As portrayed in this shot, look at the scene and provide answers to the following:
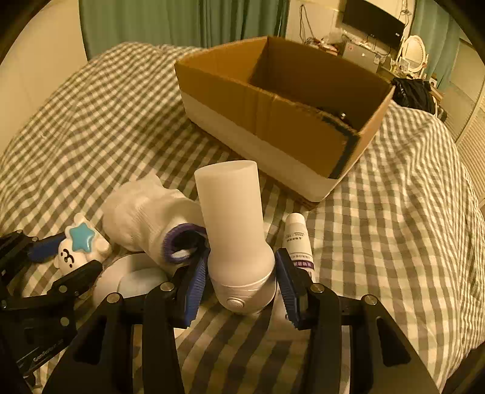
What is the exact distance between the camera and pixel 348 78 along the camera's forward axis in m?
0.187

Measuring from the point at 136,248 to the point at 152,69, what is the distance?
0.349 metres

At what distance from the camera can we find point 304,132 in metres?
0.119

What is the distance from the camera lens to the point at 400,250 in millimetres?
113

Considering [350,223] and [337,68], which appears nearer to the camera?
[350,223]

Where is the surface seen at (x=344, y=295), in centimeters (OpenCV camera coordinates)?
(6.9, 6.1, 10.2)

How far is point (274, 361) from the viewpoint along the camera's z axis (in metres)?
0.075

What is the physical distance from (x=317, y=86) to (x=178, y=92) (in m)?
0.235

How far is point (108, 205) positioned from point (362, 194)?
0.255m

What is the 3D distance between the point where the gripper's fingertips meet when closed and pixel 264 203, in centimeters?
7.2

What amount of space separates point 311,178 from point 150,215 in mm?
126

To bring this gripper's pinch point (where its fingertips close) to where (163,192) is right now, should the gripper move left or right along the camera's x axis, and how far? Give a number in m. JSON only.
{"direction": "left", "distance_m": 0.069}

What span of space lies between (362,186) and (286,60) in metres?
0.232

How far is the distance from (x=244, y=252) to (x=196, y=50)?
1.763 feet

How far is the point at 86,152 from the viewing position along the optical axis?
0.189 metres

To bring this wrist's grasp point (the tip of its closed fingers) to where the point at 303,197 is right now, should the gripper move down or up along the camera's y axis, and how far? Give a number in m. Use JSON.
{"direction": "up", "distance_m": 0.043}

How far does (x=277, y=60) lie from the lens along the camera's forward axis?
0.806ft

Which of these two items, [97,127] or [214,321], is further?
[97,127]

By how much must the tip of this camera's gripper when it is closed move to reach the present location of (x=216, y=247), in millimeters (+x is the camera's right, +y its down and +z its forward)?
(-14, -14, -35)

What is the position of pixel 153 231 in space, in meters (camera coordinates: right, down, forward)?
(-0.055, 0.017, 0.106)

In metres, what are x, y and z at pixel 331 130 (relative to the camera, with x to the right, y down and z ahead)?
(0.056, -0.046, 0.102)

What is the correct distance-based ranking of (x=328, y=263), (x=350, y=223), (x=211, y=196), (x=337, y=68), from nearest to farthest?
(x=211, y=196)
(x=328, y=263)
(x=350, y=223)
(x=337, y=68)

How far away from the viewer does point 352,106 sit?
0.215 m

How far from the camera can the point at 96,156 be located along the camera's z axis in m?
0.195

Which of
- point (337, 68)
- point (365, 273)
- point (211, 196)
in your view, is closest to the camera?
point (211, 196)

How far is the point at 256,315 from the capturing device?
0.109 m

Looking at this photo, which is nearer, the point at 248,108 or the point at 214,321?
the point at 214,321
